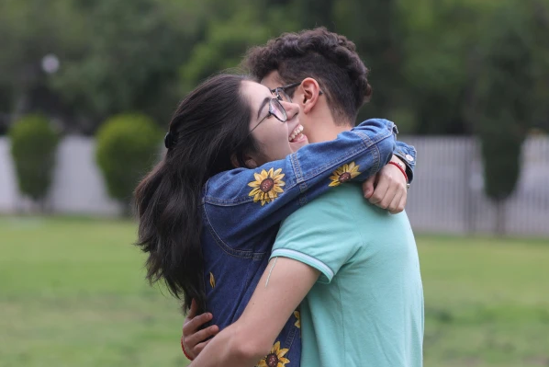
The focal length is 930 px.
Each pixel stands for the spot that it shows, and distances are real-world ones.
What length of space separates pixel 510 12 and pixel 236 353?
21.5 meters

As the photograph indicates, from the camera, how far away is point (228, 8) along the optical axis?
1332 inches

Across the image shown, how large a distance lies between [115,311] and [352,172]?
7.94m

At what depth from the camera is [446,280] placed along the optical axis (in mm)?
11986

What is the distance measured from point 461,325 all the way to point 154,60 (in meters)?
21.7

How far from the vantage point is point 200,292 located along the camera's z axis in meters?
2.18

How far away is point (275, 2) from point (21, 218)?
10.6m

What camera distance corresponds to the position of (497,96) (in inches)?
856

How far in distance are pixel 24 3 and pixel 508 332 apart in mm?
33811

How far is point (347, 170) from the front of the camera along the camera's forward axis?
204cm

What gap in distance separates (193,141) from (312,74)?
42 cm

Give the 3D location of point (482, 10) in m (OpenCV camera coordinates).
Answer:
(6.15, -5.11, 27.55)

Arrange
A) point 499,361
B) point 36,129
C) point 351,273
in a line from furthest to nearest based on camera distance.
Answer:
point 36,129 > point 499,361 > point 351,273

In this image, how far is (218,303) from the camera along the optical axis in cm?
215

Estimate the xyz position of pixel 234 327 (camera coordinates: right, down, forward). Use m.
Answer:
(-0.09, 0.31, 1.99)

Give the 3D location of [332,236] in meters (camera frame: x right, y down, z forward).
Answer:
(0.12, 0.11, 1.98)

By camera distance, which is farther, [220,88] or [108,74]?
[108,74]

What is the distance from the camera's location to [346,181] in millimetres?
2050

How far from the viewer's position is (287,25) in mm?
28558

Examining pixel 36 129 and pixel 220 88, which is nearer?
pixel 220 88

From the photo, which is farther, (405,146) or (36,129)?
(36,129)

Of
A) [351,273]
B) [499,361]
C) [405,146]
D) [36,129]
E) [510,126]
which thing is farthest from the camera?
[36,129]

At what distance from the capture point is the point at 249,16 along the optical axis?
3030cm
